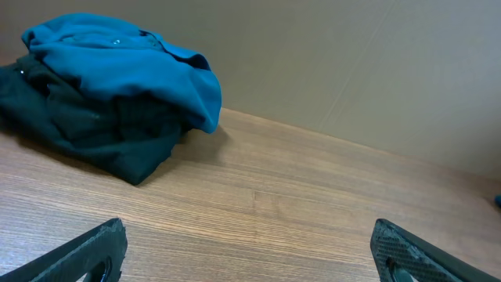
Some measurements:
Q1. Suppose two grippers wait at opposite side edges of the image. Which one, right or left, has the longer reach to the cloth @ (x=119, y=132)?
Options: left | right
A1. right

Q2. If a hand at the photo's centre retreats from the cloth @ (x=119, y=132), does it go right or left?
Options: right | left
A2. right

